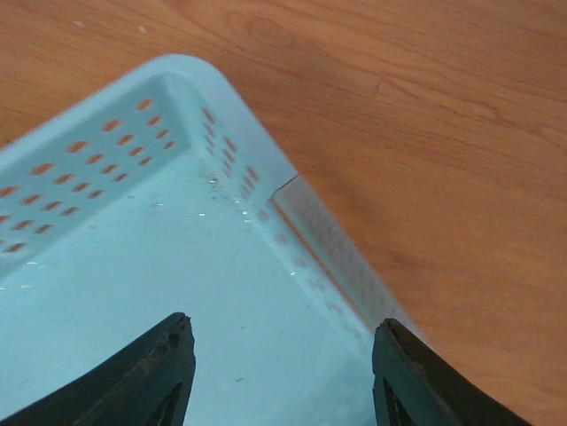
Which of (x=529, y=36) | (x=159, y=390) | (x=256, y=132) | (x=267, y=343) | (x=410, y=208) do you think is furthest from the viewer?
(x=529, y=36)

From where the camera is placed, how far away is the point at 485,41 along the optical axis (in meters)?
0.24

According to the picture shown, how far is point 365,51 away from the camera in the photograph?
0.748ft

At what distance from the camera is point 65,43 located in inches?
7.95

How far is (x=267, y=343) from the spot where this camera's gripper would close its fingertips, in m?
0.12

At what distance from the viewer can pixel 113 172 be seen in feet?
0.56

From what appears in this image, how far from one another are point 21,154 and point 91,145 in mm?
25

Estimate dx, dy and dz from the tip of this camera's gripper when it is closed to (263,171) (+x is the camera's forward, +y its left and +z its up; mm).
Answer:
(34, 9, 47)

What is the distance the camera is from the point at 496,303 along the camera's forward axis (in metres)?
0.23

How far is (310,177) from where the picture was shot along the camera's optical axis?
215 millimetres

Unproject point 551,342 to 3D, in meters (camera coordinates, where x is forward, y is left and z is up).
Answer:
(0.228, -0.178, -0.087)

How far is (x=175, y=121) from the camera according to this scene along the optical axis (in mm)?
165

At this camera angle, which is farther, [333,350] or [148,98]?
[333,350]

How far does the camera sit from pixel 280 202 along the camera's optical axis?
0.13 meters

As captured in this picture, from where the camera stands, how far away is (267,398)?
0.650 ft

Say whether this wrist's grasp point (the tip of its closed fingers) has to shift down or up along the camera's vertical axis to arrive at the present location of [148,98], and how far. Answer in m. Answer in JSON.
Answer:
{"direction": "up", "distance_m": 0.077}

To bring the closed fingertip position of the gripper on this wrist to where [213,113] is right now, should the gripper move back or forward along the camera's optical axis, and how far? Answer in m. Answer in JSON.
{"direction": "forward", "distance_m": 0.035}

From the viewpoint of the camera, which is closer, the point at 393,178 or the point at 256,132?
the point at 256,132

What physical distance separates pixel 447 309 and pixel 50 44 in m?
0.29

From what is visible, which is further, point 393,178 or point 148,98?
point 393,178

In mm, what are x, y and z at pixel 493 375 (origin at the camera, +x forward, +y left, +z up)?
(220, -135, -105)

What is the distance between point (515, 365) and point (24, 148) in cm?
28.8

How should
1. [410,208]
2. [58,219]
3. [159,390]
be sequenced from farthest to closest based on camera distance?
[410,208] → [58,219] → [159,390]

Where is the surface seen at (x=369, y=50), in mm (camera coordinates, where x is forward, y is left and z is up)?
(229, -57, 107)

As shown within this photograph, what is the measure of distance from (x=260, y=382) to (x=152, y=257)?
0.311 feet

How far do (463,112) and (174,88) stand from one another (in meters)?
0.19

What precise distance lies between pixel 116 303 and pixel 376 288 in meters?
0.14
